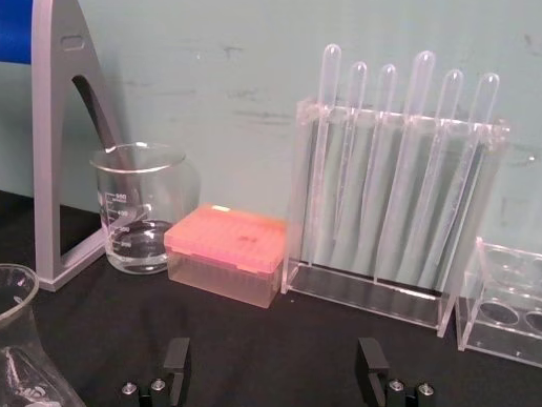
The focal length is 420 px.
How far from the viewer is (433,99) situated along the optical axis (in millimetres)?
360

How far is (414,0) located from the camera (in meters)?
0.339

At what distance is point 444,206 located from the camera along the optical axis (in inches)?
15.43

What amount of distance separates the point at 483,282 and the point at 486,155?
0.102 metres

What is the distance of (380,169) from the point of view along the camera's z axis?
39.8 cm

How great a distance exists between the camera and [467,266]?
37.7 cm

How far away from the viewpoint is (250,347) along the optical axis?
34.1 centimetres

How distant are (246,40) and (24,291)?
307mm

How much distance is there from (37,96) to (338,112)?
260 mm

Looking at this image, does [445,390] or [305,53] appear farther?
[305,53]

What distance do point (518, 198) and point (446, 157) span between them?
7.2 centimetres

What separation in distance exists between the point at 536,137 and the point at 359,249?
186 mm

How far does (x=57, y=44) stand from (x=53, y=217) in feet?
0.497

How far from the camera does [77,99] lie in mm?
477

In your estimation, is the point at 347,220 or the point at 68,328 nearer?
the point at 68,328

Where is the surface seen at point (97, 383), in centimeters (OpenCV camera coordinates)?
(-13.0, 13.5, 29.8)

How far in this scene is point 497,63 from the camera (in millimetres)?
338

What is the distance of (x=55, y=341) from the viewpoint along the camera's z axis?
332 millimetres

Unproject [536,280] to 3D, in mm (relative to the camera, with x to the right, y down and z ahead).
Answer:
(222, 64, 350)

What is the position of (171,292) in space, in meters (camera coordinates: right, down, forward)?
(-0.098, 0.088, 0.401)
